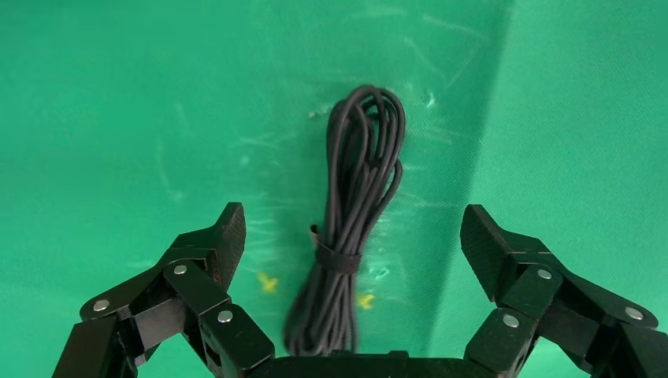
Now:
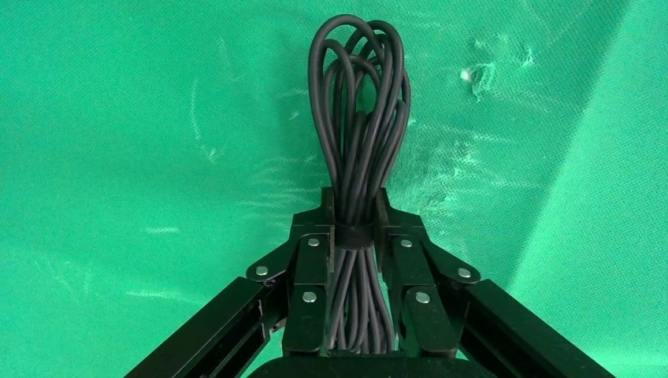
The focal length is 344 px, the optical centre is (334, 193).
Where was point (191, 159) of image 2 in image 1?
[162, 202]
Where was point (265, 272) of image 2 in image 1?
on the gripper
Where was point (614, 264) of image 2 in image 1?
hidden
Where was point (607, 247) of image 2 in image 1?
hidden
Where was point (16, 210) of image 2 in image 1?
[14, 256]
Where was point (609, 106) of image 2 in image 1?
[502, 135]
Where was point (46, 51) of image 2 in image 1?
[34, 122]
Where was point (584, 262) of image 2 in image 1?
hidden
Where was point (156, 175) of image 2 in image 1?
[133, 217]
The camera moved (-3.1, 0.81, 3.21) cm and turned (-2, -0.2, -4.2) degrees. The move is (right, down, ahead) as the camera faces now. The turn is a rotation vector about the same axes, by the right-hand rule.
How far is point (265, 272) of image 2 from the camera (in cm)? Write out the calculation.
In image 1: it moves with the camera, so can't triangulate
Depth by eye ~ 10.7 cm
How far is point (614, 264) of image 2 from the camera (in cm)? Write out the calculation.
In image 1: hidden, so can't triangulate
Depth by eye ~ 18.1 cm
